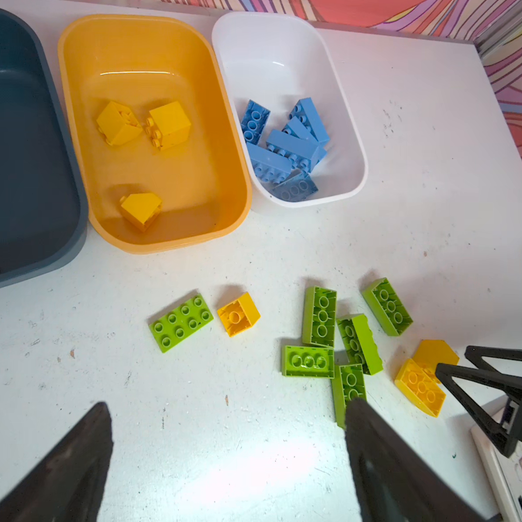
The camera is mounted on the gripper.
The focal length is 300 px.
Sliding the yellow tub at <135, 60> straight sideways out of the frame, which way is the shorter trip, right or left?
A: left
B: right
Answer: A
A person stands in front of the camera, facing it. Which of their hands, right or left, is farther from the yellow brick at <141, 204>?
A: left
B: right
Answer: A
